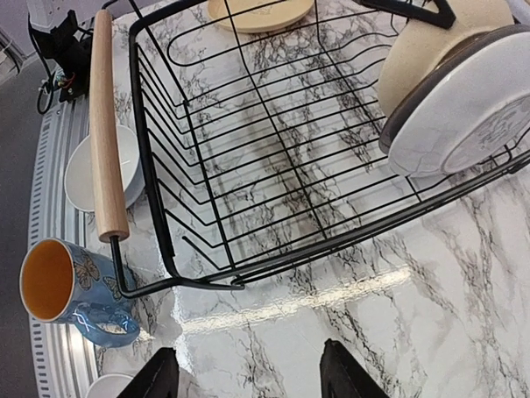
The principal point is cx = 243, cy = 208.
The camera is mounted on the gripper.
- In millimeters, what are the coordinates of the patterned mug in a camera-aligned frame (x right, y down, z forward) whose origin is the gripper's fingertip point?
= (-150, 11, 156)
